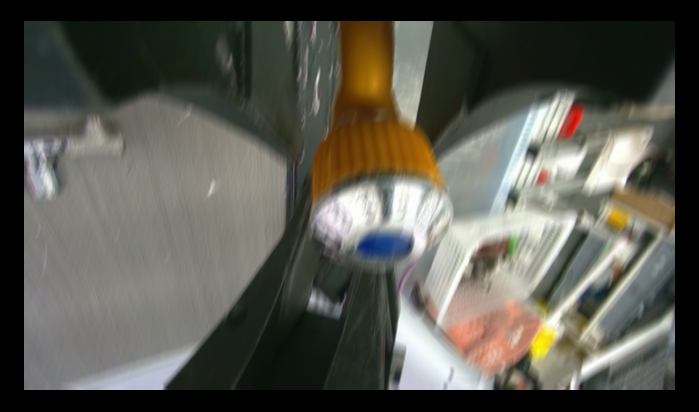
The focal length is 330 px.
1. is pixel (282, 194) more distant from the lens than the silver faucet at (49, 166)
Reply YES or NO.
YES
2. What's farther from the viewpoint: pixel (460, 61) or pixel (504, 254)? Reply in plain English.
That's pixel (504, 254).
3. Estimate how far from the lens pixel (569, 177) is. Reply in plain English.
Roughly 838mm from the viewpoint.
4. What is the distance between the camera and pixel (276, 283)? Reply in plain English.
It's roughly 134mm from the lens.
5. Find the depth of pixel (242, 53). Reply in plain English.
About 70mm.
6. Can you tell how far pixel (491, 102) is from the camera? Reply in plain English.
Close to 76mm.
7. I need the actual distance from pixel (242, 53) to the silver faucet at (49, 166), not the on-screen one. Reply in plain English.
The distance is about 381mm.
